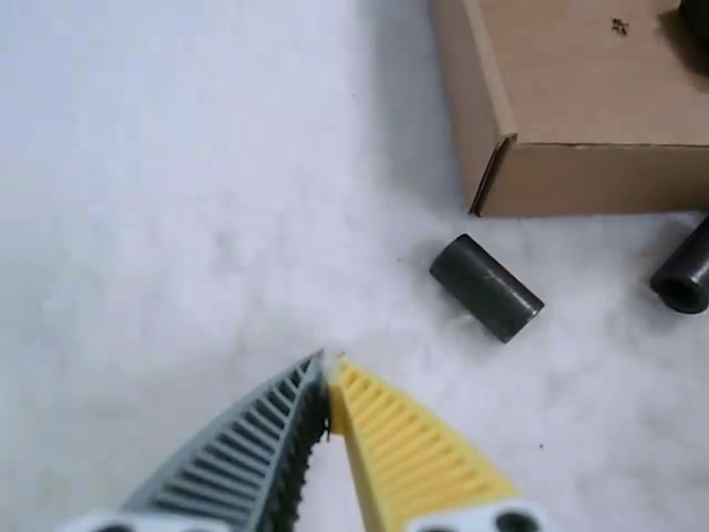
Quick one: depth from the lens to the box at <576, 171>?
16.4 centimeters.
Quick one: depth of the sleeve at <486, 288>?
16.3 centimeters.
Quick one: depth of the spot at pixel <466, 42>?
17.5 centimeters.
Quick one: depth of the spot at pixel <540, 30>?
22.2 centimeters.
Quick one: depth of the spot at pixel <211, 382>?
16.8 centimeters.
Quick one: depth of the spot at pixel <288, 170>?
20.3 centimeters.
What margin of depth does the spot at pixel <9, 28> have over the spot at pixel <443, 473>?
15.4 centimeters.
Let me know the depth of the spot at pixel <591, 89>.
20.8 centimeters.
